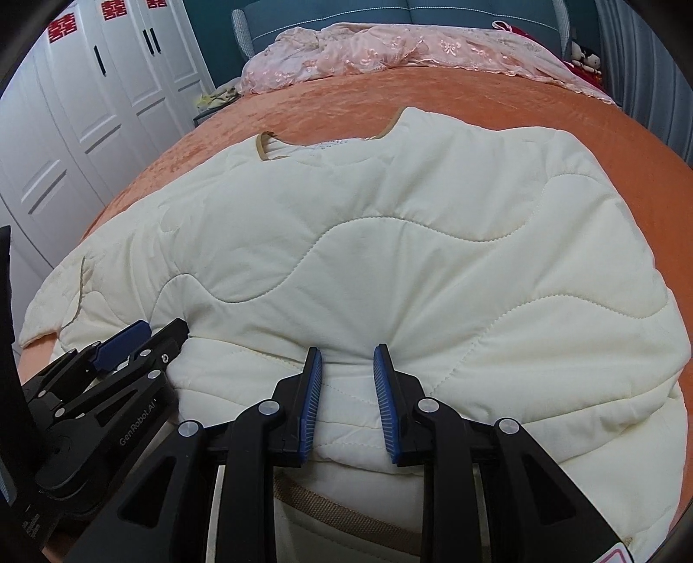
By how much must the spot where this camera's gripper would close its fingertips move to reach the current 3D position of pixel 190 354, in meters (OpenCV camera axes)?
(-0.091, -0.001, 0.003)

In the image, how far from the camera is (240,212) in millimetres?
142

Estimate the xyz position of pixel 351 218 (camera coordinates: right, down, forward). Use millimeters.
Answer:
(2, -37, 129)

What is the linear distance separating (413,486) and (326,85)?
0.92 metres

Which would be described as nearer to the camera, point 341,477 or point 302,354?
point 341,477

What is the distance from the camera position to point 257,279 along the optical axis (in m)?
0.13

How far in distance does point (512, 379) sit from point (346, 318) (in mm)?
74

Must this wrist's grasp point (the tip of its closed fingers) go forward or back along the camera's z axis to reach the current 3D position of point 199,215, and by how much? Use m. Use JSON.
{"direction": "forward", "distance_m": 0.025}

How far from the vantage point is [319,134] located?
0.33m

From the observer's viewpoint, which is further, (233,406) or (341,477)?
(233,406)

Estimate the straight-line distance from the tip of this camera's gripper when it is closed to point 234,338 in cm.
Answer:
6.3

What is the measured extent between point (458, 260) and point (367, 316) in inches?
1.87

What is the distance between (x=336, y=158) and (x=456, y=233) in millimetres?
82

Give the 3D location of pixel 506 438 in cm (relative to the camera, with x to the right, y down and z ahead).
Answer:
(4.6, 4.2, 6.0)

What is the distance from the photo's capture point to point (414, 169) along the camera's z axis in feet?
0.43

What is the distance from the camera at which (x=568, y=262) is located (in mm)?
90

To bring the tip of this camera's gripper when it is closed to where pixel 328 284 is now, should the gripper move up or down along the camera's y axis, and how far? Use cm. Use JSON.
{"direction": "up", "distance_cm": 4.0}

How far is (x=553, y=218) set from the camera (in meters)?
0.10

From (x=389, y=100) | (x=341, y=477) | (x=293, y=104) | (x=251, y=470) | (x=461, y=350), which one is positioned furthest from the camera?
(x=293, y=104)

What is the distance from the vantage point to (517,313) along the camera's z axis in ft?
0.30

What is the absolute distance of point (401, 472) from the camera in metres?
0.07

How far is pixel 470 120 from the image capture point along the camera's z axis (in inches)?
11.25

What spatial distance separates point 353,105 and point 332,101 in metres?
0.10

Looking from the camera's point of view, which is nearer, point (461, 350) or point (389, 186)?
point (461, 350)

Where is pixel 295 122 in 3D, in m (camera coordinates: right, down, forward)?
(-0.094, -0.303, 0.404)

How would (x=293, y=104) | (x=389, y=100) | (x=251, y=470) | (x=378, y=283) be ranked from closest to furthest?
(x=251, y=470) < (x=378, y=283) < (x=389, y=100) < (x=293, y=104)

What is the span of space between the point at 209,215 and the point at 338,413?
0.14 metres
